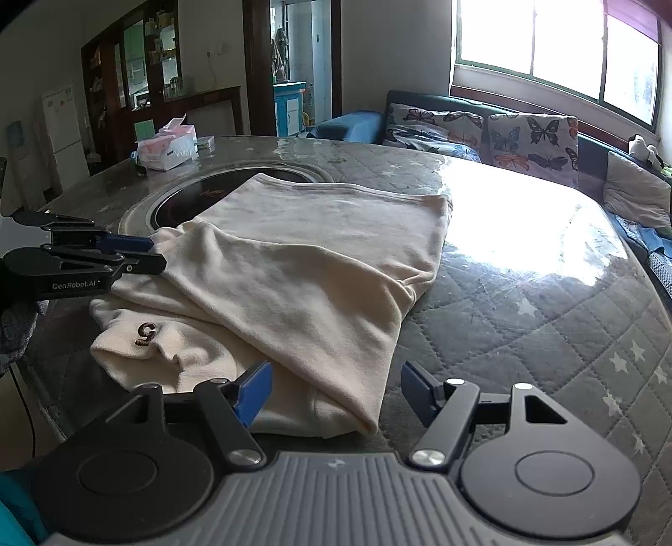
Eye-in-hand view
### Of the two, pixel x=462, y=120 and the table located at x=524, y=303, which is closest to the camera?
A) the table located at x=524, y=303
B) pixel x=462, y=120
A

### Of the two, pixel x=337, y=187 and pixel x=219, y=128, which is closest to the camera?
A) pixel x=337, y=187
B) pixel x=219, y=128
A

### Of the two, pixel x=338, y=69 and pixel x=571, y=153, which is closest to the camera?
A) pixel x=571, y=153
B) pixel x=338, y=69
A

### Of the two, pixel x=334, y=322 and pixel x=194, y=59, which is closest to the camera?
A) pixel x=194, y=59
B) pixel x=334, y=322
B

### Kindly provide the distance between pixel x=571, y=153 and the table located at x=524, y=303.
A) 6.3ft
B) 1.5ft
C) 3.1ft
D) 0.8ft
A

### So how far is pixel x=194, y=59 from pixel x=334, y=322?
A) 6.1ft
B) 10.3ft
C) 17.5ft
B

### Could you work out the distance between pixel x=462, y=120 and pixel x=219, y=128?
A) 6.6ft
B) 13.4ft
A

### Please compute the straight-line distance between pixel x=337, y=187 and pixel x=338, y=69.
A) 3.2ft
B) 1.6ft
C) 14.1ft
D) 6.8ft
D

